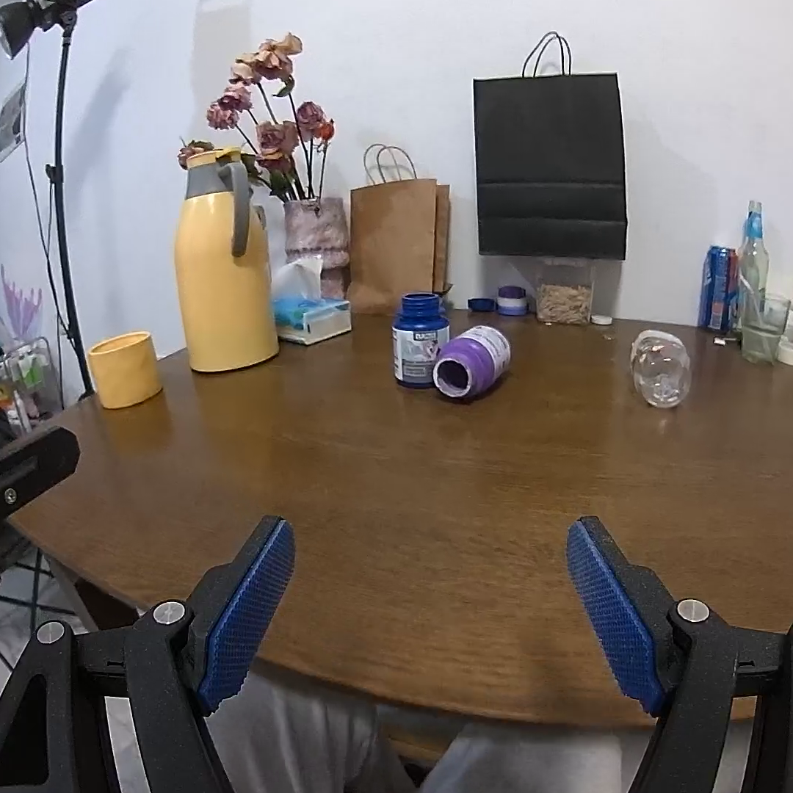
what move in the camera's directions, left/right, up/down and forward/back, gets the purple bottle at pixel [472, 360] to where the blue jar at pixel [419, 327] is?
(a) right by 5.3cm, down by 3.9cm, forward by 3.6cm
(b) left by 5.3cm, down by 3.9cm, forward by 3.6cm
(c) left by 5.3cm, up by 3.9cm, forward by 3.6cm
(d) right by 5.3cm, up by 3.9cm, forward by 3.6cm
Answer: c
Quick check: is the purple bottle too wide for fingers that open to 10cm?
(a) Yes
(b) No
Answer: b
